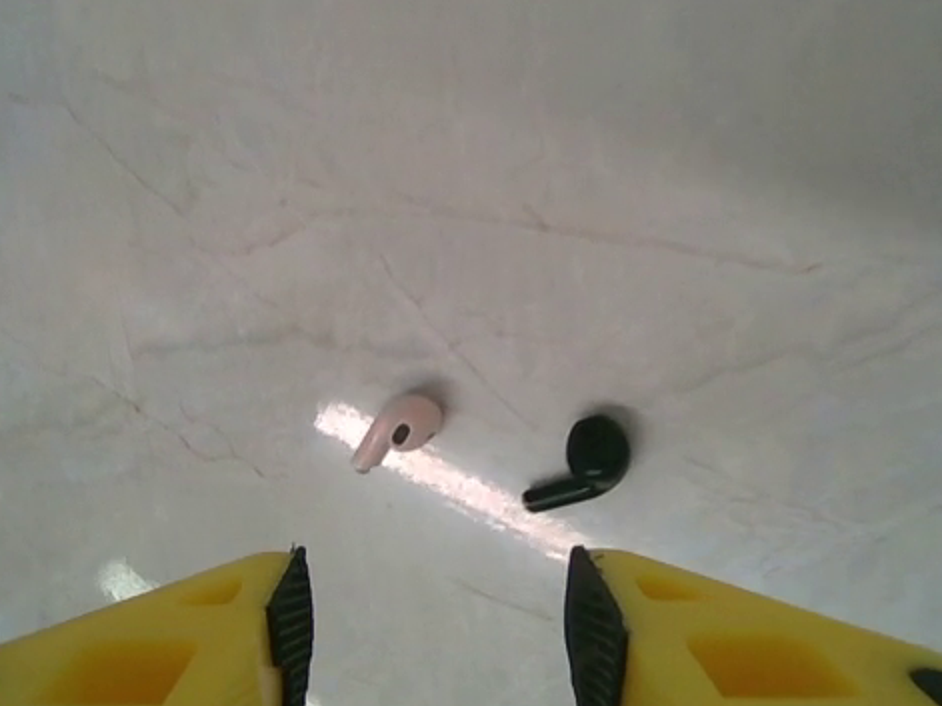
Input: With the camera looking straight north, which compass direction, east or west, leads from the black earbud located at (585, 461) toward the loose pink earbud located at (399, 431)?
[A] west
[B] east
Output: [A] west
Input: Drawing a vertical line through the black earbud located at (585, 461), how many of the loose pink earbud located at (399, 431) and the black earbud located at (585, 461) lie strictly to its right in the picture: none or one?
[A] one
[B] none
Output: [B] none
